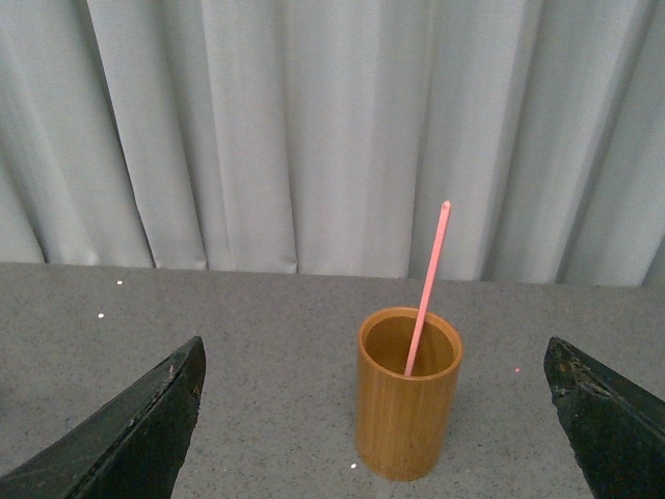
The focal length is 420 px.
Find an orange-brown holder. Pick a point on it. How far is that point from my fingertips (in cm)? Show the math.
Where the fingertips would meet: at (365, 347), depth ≈ 10.0 cm
Orange-brown holder: at (407, 405), depth ≈ 30.9 cm
Ahead = object depth - fingertip depth = 30.9 - 10.0 = 20.9 cm
Right of the fingertips ≈ 4.8 cm
Down from the fingertips ≈ 9.1 cm
Total distance = sqrt(ahead^2 + right^2 + down^2) = sqrt(20.9^2 + 4.8^2 + 9.1^2) = 23.3 cm
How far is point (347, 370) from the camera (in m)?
0.470
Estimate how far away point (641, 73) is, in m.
0.521
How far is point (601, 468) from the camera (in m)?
0.082
